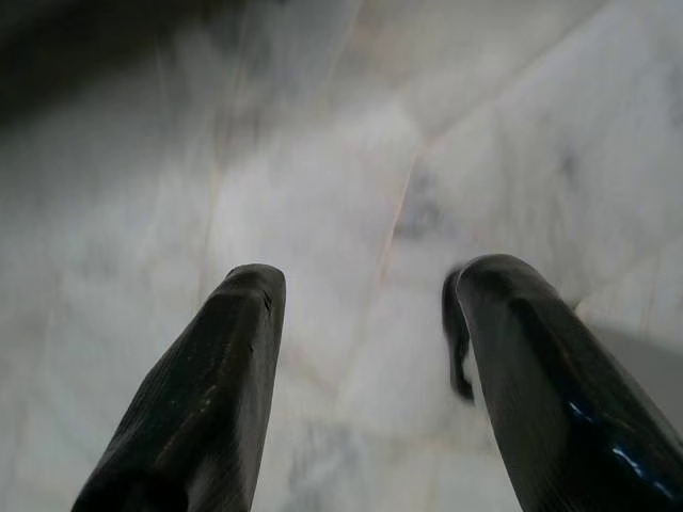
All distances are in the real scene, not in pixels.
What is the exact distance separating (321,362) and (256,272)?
0.605 meters

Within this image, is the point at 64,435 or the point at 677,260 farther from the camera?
the point at 64,435

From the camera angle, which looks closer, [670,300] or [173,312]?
[670,300]

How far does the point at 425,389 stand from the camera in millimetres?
642

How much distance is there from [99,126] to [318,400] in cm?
67.7

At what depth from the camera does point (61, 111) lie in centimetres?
83.8

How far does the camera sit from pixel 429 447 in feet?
2.105

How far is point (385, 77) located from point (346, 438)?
55.6 cm

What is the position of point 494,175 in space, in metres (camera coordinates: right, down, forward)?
(0.221, -0.116, 0.622)

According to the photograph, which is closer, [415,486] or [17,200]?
[415,486]

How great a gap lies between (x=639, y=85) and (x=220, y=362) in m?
0.726

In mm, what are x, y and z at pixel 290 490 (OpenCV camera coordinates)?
(-79, 372, 685)

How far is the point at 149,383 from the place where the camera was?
0.061 meters

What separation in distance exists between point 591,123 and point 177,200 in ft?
2.146

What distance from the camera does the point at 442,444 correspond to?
0.638 m

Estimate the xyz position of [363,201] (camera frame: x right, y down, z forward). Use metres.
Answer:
(0.033, -0.083, 0.655)

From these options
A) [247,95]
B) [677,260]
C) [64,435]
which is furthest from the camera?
[64,435]

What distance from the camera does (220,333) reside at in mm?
67

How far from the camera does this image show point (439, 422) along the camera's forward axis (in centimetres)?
64.1

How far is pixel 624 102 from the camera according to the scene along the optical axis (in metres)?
0.594

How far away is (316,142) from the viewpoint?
669 mm

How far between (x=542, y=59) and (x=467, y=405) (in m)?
0.511

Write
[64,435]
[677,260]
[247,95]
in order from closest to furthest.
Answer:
[677,260], [247,95], [64,435]
